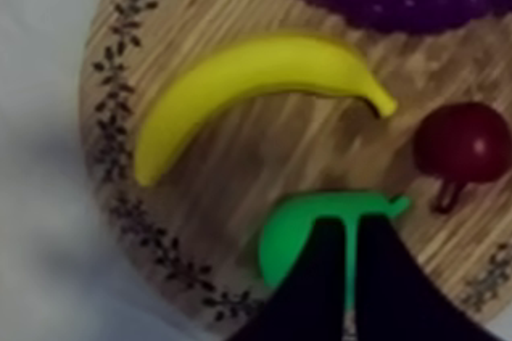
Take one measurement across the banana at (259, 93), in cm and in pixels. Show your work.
Physical span ≈ 14.1 cm
Endpoints: (141, 128), (365, 63)
Apparent span = √((365 - 141)² + (128 - 63)²) = 233 px
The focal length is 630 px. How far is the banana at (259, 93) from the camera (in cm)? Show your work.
Distance from the camera = focal length × physical span / apparent span = 630 × 14.1 / 233 = 38.1 cm
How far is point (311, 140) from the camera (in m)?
0.40
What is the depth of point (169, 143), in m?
0.36
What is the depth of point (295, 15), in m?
0.40
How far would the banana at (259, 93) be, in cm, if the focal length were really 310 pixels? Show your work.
Distance from the camera = focal length × physical span / apparent span = 310 × 14.1 / 233 = 18.8 cm
